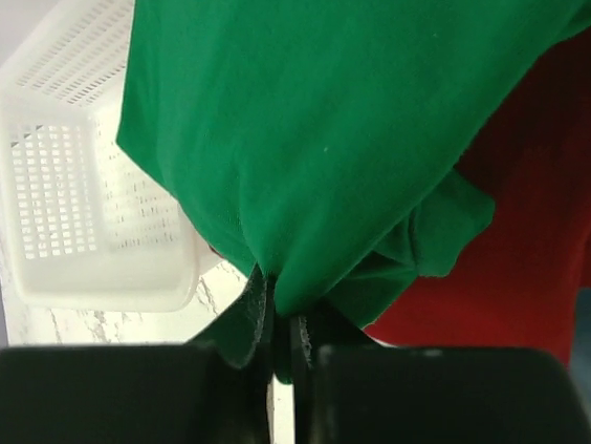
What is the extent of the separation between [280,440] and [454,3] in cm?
38.1

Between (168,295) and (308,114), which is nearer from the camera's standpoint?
(308,114)

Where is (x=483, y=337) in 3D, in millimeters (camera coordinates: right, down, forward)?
(75, 46, 165)

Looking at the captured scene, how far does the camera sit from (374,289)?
0.455 feet

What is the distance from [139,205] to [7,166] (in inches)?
6.36

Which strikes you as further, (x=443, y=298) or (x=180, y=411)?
(x=443, y=298)

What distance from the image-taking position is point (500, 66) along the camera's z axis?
0.09 m

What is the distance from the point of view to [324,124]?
4.35 inches

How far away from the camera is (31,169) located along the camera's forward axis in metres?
0.49

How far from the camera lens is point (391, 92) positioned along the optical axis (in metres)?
0.10

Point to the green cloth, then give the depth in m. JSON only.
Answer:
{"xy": [323, 118], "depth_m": 0.111}

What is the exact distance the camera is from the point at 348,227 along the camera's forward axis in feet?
0.34

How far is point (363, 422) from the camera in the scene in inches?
1.23

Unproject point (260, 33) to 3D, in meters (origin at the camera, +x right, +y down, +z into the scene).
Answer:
(-0.011, -0.057, 0.122)

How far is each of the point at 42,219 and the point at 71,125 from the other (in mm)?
125

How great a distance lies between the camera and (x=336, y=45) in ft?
0.35

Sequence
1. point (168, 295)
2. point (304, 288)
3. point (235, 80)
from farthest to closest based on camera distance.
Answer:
point (168, 295) > point (235, 80) > point (304, 288)

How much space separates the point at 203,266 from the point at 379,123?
197 mm
